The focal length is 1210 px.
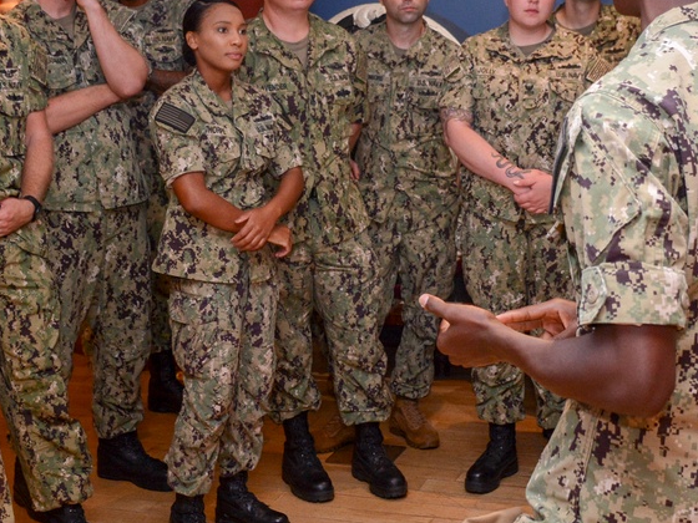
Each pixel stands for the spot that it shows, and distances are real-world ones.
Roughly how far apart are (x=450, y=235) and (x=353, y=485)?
3.21ft

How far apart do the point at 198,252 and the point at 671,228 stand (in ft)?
7.03

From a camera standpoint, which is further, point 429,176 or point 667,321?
point 429,176

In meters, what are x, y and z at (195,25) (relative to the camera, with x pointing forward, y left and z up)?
(3.39, 0.43, 0.67)

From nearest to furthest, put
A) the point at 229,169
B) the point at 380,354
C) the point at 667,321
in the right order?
1. the point at 667,321
2. the point at 229,169
3. the point at 380,354

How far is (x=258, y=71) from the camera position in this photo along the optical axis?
12.5 feet

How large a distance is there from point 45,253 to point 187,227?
1.27ft

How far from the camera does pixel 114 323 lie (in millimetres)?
3829

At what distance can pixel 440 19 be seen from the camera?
18.5 ft

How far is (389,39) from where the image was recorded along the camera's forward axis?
442 centimetres

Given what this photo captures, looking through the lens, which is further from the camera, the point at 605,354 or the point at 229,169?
the point at 229,169

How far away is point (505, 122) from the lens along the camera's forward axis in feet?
12.8

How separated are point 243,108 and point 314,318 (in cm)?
118

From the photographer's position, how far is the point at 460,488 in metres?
3.91

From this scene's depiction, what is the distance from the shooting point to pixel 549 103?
385 cm

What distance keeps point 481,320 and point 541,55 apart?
265 centimetres

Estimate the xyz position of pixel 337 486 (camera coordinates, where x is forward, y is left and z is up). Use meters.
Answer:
(3.96, 0.04, -0.73)

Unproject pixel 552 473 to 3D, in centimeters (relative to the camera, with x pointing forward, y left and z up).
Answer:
(147, -24, -26)

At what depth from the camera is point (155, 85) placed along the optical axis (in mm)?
3895

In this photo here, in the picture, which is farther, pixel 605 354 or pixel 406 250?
pixel 406 250

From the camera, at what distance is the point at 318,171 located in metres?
3.79

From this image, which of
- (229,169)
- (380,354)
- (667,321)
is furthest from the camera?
(380,354)

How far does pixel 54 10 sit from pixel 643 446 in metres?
2.70
